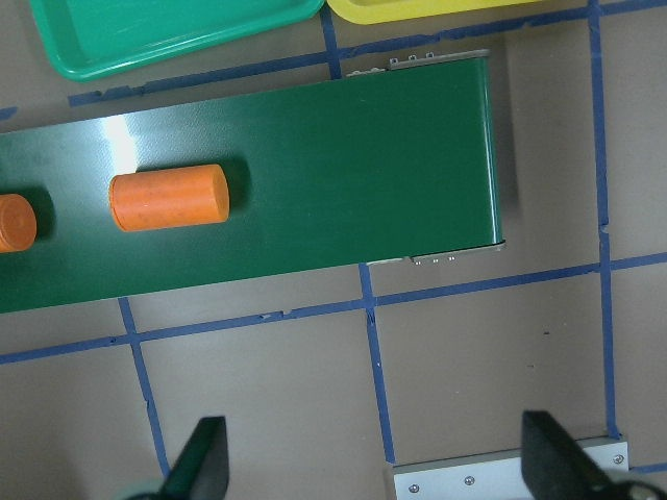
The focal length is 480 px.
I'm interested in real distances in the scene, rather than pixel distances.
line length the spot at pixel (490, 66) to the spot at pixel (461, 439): 38.0cm
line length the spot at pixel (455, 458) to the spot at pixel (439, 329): 15.1cm
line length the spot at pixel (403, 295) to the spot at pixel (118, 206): 27.3cm
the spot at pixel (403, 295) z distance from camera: 48.7cm
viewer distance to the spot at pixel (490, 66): 44.0cm
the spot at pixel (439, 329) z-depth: 49.5cm
